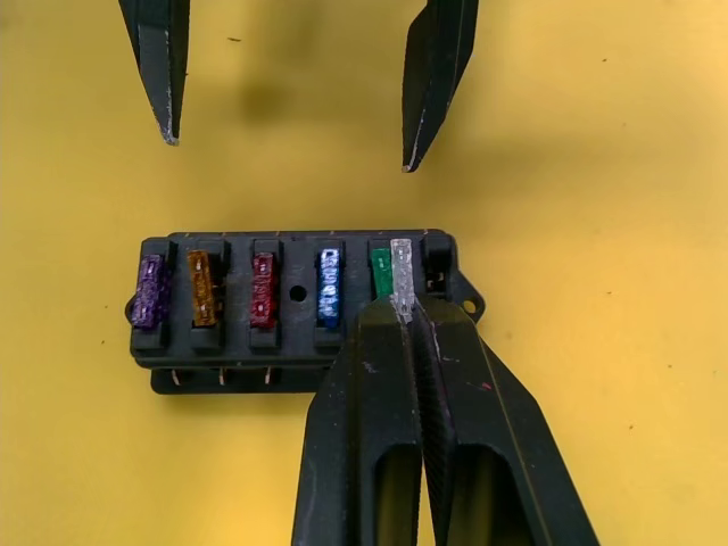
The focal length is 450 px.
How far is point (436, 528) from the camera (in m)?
0.067
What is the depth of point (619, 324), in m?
0.141
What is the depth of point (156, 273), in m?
0.115
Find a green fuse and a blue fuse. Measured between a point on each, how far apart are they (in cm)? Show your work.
Green fuse: at (380, 255), depth ≈ 11.2 cm
Blue fuse: at (330, 258), depth ≈ 11.5 cm
Offset across the image ≈ 1.3 cm
Depth offset = 11.5 - 11.2 = 0.3 cm
Distance = √(offset across the image² + depth offset²) = √(1.3² + 0.3²) = 1.3 cm
